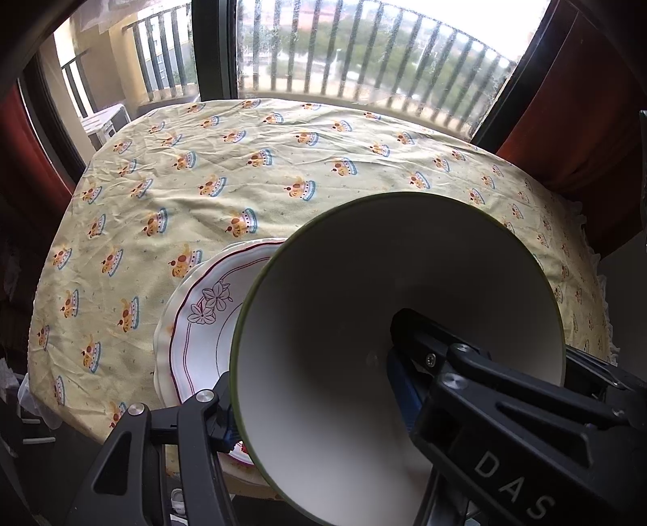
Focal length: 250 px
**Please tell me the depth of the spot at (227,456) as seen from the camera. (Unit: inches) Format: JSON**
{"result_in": 5.5}

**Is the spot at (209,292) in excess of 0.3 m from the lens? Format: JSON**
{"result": false}

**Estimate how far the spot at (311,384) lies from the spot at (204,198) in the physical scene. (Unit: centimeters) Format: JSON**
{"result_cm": 26.8}

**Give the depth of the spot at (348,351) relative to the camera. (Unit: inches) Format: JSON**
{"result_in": 4.5}

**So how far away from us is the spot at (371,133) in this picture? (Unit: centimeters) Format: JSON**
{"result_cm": 37.3}

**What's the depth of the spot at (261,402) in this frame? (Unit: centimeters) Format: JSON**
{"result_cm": 7.4}

